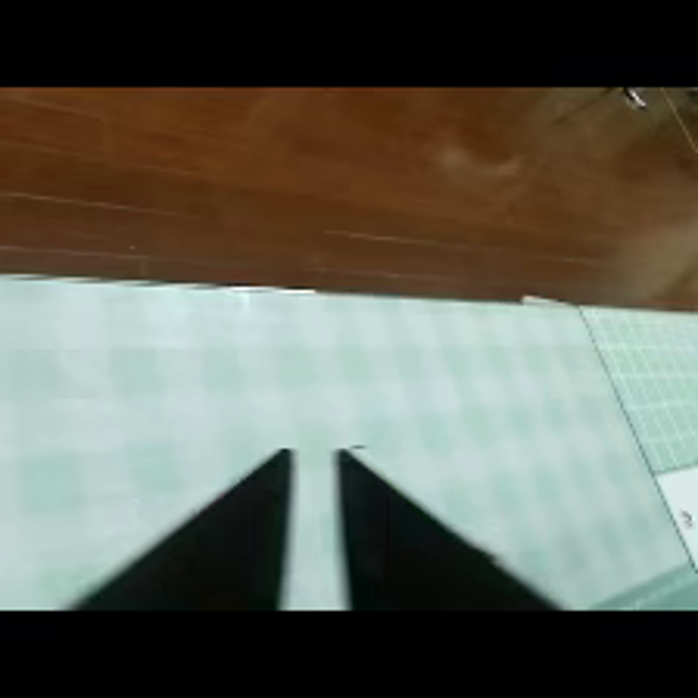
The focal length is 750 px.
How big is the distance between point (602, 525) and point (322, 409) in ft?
1.31

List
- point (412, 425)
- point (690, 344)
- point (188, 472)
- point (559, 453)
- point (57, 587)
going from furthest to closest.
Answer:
point (690, 344)
point (559, 453)
point (412, 425)
point (188, 472)
point (57, 587)

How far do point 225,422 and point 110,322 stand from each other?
0.386ft

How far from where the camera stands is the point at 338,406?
0.68 metres

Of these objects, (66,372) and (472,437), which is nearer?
(66,372)

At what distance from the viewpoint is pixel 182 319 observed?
0.61m

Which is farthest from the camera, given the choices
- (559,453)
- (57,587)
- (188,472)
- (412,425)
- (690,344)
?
(690,344)

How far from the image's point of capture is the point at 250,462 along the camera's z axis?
1.939ft

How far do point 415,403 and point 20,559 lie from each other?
0.41 metres

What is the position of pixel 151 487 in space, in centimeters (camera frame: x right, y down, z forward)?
(-12.3, 9.0, 52.9)

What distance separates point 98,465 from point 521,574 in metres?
0.43

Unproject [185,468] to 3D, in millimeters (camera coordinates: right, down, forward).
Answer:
(-103, 80, 553)

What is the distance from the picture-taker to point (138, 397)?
55.6cm

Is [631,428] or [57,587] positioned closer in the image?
[57,587]

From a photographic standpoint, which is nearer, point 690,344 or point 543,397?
point 543,397

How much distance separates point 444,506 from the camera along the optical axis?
707 millimetres

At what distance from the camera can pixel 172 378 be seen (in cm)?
58.2

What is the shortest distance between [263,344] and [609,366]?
0.58m

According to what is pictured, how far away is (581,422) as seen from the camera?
3.032ft

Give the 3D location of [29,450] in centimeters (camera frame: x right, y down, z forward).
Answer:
(-19.3, 5.8, 48.8)

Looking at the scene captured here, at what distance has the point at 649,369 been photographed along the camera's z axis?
1.10 meters

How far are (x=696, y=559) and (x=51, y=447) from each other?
2.678 ft

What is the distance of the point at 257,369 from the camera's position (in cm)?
63.9
